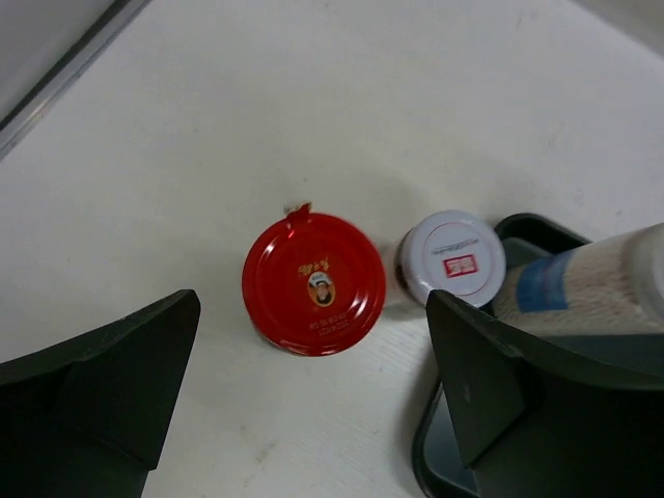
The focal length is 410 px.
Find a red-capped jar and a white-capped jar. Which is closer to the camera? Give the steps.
Red-capped jar: at (315, 283), depth ~ 18.1 cm
White-capped jar: at (452, 257), depth ~ 23.8 cm
Depths: 18.1 < 23.8
Closer to the camera: red-capped jar
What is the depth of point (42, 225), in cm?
29.9
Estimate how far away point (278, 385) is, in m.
0.30
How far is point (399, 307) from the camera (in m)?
0.33
